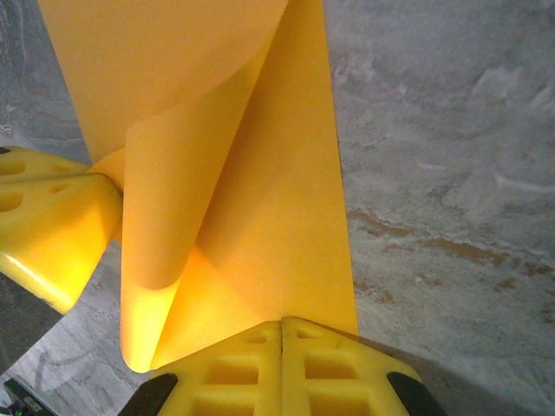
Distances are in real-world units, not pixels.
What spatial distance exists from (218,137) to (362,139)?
32 mm

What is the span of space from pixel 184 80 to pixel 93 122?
0.172 ft

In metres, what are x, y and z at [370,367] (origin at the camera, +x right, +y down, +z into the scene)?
(0.018, 0.031, 0.065)

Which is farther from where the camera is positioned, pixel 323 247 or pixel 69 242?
pixel 69 242

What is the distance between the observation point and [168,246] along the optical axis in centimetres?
8.8

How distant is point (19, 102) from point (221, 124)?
0.13m

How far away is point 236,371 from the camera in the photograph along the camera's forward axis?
0.237 feet

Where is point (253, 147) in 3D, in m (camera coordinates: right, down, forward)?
(-0.006, -0.014, 0.077)

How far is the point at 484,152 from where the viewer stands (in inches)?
2.10

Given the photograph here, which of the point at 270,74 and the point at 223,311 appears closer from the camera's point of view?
the point at 270,74

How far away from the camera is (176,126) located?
71mm

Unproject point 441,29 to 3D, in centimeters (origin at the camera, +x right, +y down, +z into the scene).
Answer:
(2.5, -2.7, 5.1)

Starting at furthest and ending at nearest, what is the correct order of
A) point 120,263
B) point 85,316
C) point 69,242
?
point 85,316 > point 120,263 > point 69,242

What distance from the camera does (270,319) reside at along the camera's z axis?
95 mm

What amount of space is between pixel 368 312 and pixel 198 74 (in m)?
0.07

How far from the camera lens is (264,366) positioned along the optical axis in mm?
67

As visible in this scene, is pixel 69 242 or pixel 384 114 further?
pixel 69 242

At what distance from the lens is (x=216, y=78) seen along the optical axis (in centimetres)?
7.7

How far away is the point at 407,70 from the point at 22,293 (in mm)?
108

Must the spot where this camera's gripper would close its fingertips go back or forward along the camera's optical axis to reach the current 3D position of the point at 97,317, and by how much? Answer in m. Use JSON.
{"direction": "forward", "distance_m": 0.086}

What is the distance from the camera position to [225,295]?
0.334 ft

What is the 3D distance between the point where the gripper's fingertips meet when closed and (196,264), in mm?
34

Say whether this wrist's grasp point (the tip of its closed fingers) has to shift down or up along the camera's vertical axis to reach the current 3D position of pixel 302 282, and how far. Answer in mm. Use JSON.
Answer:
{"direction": "up", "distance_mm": 17}

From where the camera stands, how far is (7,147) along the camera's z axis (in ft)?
0.37

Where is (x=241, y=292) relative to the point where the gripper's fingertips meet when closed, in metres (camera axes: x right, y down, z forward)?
(-0.012, -0.011, 0.003)

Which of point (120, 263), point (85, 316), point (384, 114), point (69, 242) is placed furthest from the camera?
point (85, 316)

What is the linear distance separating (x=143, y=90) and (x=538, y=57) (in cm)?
8.9
